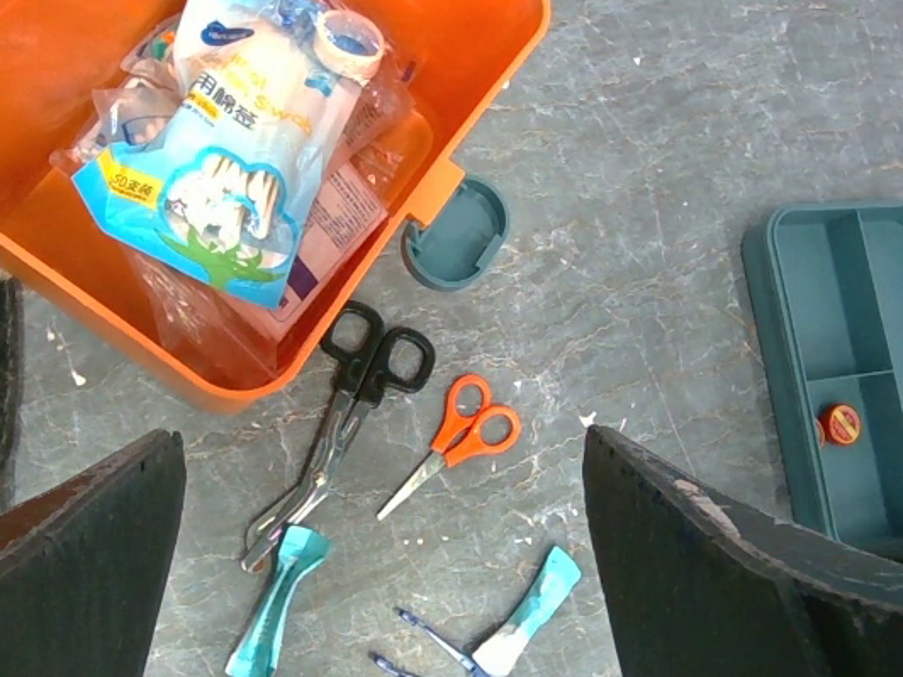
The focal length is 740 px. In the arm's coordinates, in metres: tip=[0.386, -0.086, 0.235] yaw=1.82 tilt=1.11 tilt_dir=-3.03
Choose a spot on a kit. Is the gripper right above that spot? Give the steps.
Kit: pixel (0, 65)
Spot straight below the gripper: (267, 484)
Gap right in the picture ~ -0.112 m
Gap up in the picture ~ 0.149 m
Picture right, in the arm's axes = (cos(yaw), sin(yaw)) = (cos(1.82), sin(1.82)) = (-0.247, 0.969)
Picture up, in the arm's axes = (-sin(yaw), cos(yaw)) = (-0.969, -0.247)
Move = gap right * picture right + gap up * picture up = -0.112 * (-0.247, 0.969) + 0.149 * (-0.969, -0.247) = (-0.117, -0.145) m
Goal = tip + move = (0.386, -0.086) + (-0.117, -0.145) = (0.269, -0.231) m
Length of the move = sqrt((-0.117)**2 + (-0.145)**2) = 0.186 m
Lined up (within 0.02 m)? 0.186 >= 0.02, so no
